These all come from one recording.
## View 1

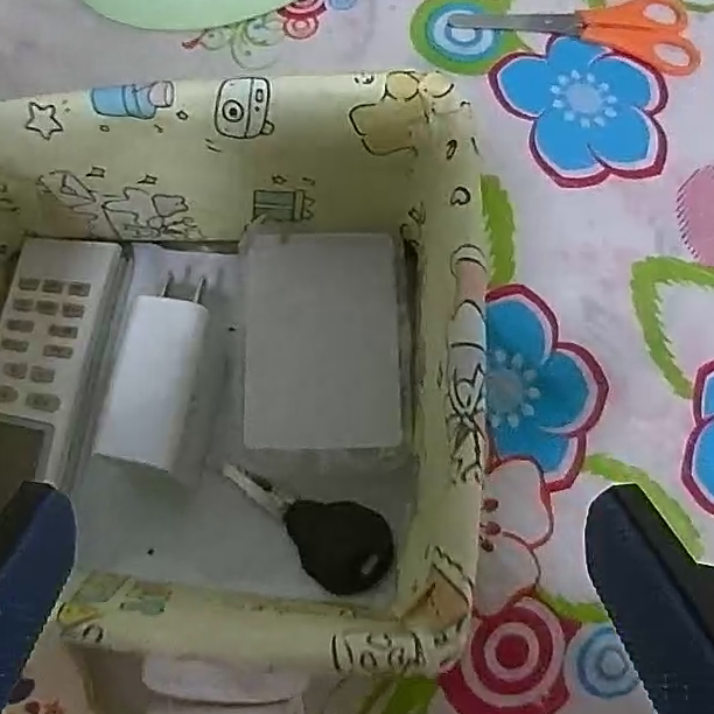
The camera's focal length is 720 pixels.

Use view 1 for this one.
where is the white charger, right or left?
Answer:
left
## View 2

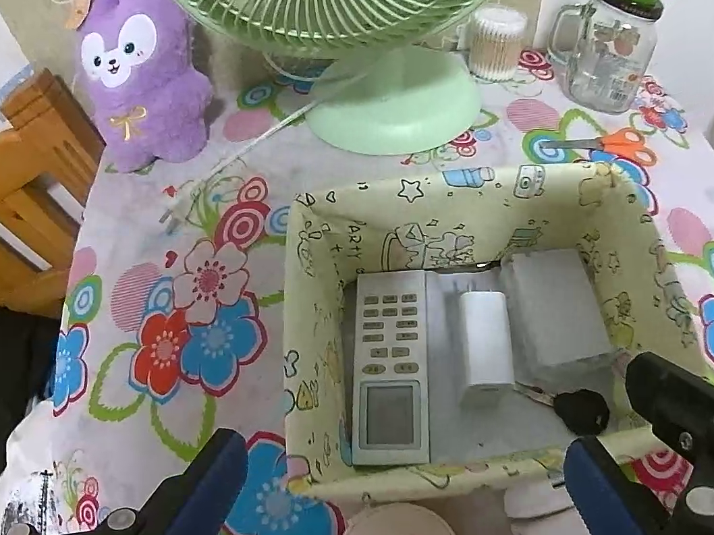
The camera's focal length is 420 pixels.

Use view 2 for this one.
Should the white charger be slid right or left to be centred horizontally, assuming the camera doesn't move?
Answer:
left
